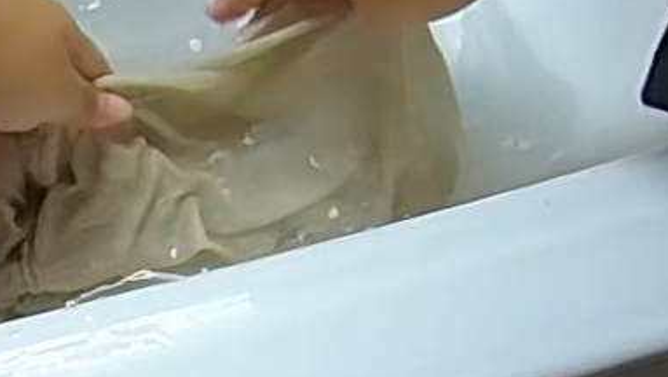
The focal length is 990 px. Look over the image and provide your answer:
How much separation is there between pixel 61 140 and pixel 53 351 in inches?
5.10

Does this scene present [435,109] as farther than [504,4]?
No

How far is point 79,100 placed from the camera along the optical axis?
0.35 metres

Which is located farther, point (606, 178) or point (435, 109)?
point (435, 109)

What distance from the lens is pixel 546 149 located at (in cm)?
47.0

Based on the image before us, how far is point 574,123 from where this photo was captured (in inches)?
18.39

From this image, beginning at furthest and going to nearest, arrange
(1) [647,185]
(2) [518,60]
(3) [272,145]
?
(2) [518,60] → (3) [272,145] → (1) [647,185]

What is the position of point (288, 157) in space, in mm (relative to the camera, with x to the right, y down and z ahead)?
(-20, -13, 429)

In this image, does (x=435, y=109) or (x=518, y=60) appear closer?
(x=435, y=109)

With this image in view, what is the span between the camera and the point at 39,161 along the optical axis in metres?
0.39

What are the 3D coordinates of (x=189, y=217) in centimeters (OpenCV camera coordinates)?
(-5.9, 1.2, 40.3)

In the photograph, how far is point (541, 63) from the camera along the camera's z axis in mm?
490

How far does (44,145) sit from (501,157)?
21.2 cm

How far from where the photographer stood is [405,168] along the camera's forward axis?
430 mm

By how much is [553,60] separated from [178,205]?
0.644ft

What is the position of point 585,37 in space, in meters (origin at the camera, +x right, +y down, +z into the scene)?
(0.113, -0.069, 0.482)

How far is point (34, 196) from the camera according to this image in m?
0.39

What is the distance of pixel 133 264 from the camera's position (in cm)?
40.0

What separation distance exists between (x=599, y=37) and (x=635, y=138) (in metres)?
0.06

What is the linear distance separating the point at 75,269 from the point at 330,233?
0.362 feet

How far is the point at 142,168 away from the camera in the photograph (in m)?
0.40

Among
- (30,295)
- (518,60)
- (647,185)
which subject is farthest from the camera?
(518,60)

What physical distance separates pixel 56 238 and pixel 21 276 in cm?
2.1
